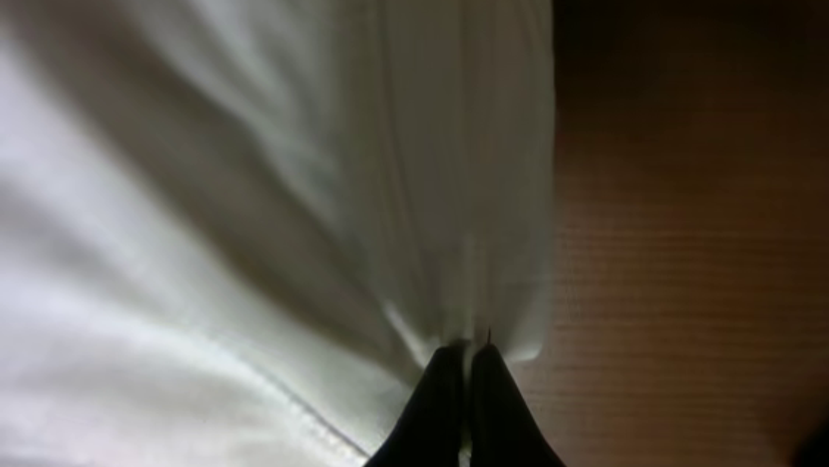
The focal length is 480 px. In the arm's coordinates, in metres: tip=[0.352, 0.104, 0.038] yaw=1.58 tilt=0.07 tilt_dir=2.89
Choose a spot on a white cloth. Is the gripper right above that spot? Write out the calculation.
White cloth: pixel (276, 100)
Going straight down, the gripper lands at: (464, 273)
Gap right in the image ≈ -0.050 m
Gap up in the image ≈ 0.048 m
Image right, in the arm's axes = (cos(yaw), sin(yaw)) = (cos(1.58), sin(1.58)) = (-0.009, 1.000)
Image up, in the arm's axes = (-sin(yaw), cos(yaw)) = (-1.000, -0.009)
Move = gap right × image right + gap up × image up = -0.050 × (-0.009, 1.000) + 0.048 × (-1.000, -0.009) = (-0.048, -0.050) m
Goal = tip + move = (0.352, 0.104) + (-0.048, -0.050) = (0.304, 0.054) m
Distance to move = √((-0.048)² + (-0.050)²) = 0.069 m
Lined up (within 0.02 m)? 0.069 ≥ 0.02, so no
